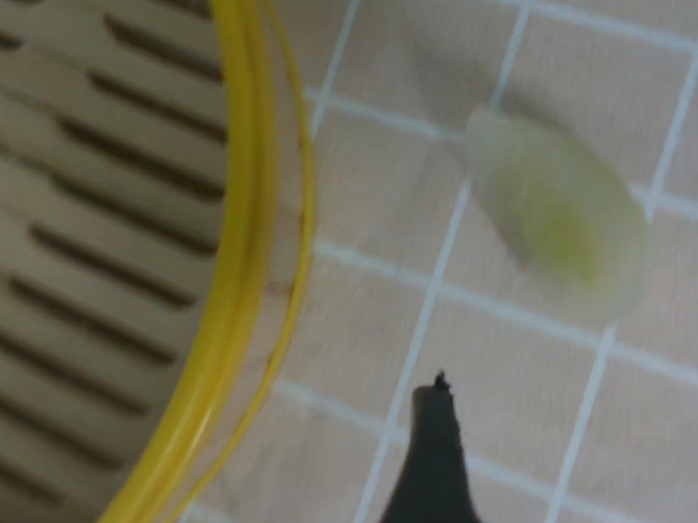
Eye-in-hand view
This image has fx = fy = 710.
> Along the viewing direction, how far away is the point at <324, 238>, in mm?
about 206mm
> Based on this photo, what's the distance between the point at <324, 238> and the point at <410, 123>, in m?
about 0.041m
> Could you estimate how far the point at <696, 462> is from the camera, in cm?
about 18.9cm
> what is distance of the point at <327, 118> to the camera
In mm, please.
about 210mm
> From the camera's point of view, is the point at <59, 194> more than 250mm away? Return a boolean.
false
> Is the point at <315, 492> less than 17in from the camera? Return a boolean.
true
